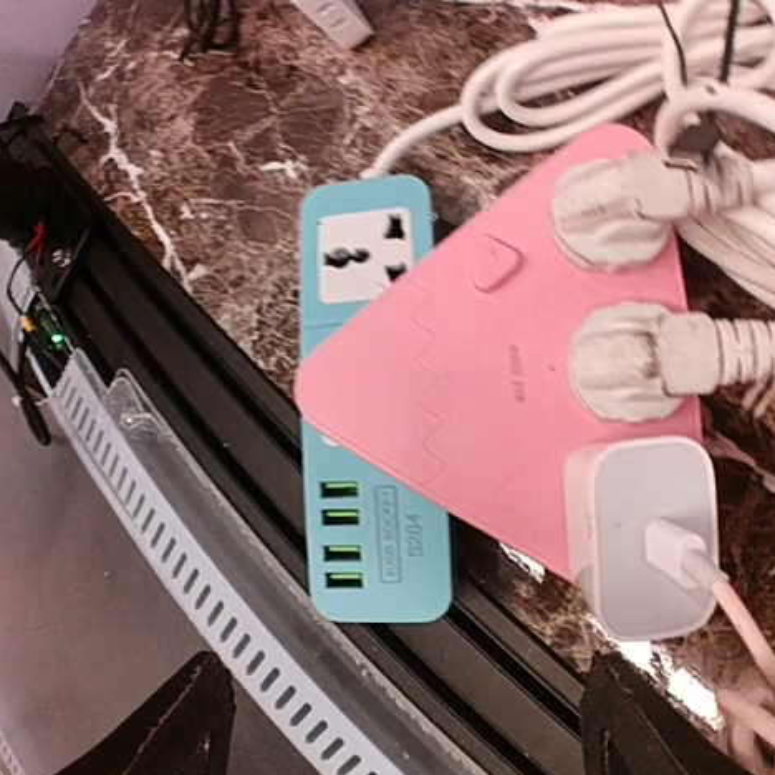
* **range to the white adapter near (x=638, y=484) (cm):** 10.5
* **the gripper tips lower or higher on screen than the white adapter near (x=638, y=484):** lower
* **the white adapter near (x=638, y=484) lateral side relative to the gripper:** right
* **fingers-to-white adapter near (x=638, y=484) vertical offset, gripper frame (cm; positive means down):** -2.7
